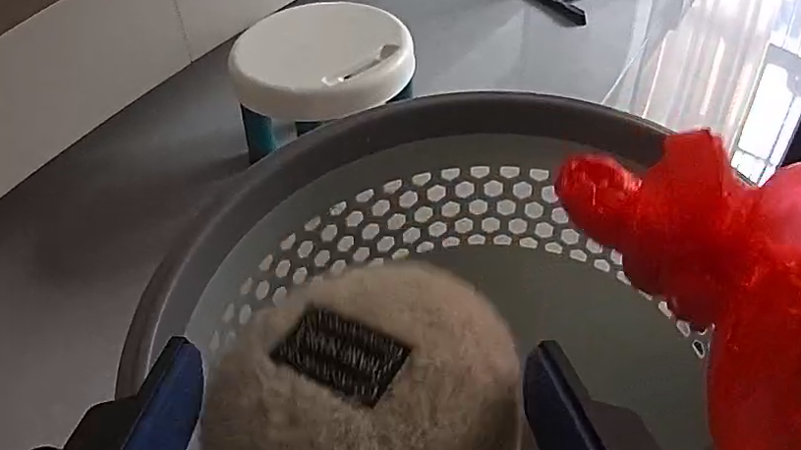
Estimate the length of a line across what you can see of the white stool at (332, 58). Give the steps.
Actual size: about 25.2 cm
Edges: (238, 98), (406, 28)
Size in the image = sqrt((406 - 238)^2 + (98 - 28)^2) = 182 px
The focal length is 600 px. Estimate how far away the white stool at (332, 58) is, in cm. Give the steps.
Depth = focal length * actual size / size in the image = 600 * 25.2 / 182 = 83.1 cm
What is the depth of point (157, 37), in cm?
75.2
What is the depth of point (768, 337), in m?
0.109
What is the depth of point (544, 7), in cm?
125.2
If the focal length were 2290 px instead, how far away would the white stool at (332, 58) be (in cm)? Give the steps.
Depth = focal length * actual size / size in the image = 2290 * 25.2 / 182 = 317.1 cm
